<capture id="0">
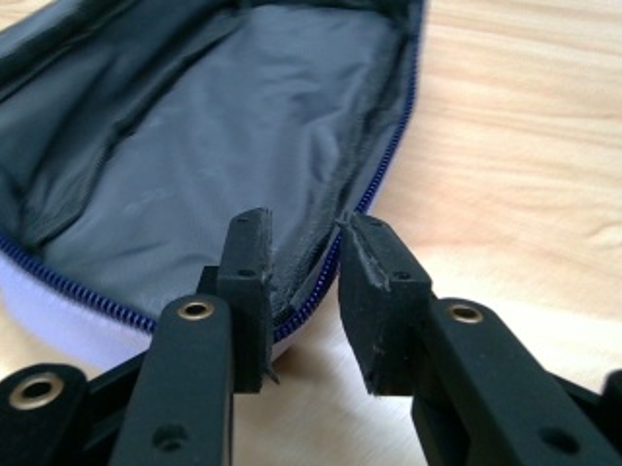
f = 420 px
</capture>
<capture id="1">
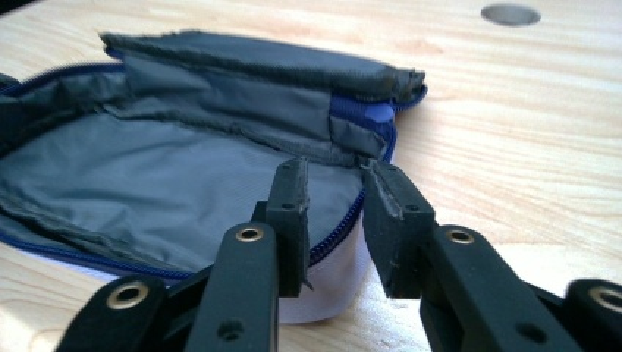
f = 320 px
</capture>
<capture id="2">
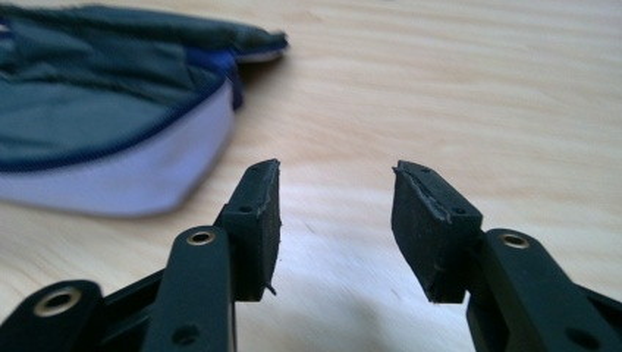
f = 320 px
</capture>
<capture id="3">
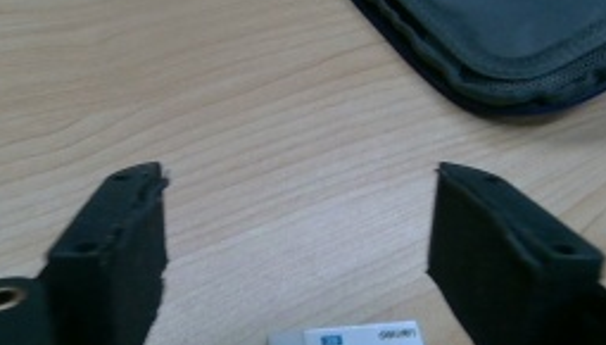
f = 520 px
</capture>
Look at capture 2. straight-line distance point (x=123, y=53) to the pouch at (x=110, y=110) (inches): 1.5
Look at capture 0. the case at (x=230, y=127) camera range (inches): 7.3
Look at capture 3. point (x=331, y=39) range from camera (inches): 10.0
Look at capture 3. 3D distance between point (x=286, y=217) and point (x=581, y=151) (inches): 5.1
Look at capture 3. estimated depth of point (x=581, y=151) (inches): 8.8
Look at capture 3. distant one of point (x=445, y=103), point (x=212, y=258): point (x=445, y=103)
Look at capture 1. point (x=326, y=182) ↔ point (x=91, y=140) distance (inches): 6.0
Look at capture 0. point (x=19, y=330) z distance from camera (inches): 4.5
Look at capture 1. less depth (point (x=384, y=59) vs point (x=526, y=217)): point (x=526, y=217)
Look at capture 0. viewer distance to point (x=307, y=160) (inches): 6.9
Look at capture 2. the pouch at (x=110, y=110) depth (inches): 8.0
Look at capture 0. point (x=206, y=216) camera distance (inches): 6.1
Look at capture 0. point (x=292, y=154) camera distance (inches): 7.0
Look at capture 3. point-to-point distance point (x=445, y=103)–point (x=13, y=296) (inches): 7.9
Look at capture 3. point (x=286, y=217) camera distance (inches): 7.1
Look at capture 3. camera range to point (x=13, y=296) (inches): 2.5
